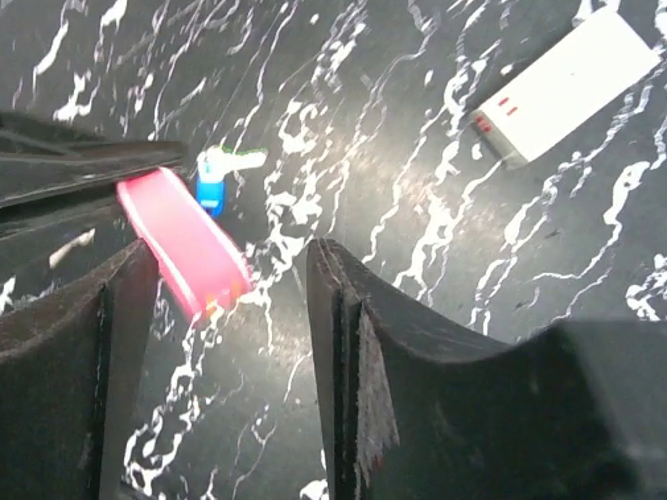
For the small white box at column 600, row 58, the width is 5.3cm.
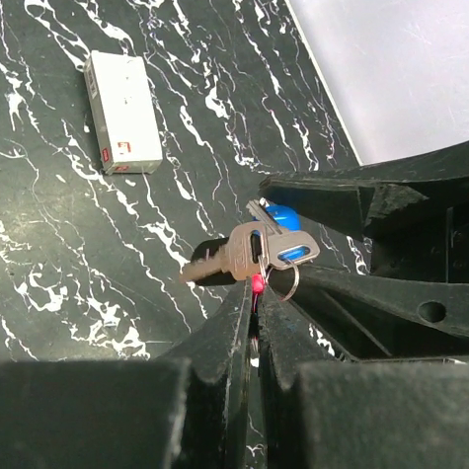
For the white box at column 117, row 84, the width is 6.1cm.
